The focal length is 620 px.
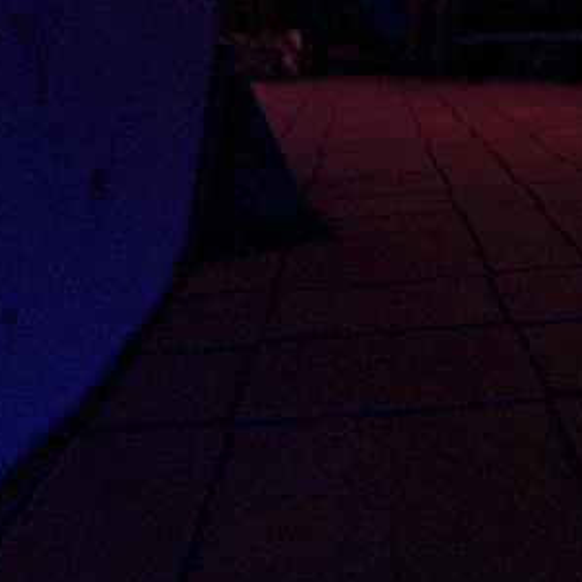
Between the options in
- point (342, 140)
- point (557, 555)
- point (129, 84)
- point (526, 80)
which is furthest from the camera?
point (526, 80)

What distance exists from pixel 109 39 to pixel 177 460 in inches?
41.1

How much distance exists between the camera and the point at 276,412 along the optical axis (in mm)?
1829

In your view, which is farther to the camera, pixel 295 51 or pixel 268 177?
pixel 295 51

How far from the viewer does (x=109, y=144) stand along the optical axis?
1.57 m

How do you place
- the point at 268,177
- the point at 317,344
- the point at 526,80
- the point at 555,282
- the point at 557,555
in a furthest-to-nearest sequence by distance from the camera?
1. the point at 526,80
2. the point at 268,177
3. the point at 555,282
4. the point at 317,344
5. the point at 557,555

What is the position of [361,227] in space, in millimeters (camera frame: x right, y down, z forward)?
(384, -336, 3201)

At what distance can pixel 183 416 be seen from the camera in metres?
1.89

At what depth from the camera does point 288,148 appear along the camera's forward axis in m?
5.38

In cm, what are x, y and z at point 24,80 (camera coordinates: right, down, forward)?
(-49, -41, 124)

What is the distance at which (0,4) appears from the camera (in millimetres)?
1162

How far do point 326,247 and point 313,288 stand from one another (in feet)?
1.54

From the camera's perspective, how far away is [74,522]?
1566 mm

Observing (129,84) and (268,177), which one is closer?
(129,84)

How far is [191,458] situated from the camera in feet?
5.59

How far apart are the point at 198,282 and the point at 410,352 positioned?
1.13m

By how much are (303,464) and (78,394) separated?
0.71 m

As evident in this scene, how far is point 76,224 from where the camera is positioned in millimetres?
1558

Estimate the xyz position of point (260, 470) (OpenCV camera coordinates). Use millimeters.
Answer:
(-59, 435, 1616)

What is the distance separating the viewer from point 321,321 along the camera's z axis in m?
2.30

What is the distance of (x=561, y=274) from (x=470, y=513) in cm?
134

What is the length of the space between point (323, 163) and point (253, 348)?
2771mm
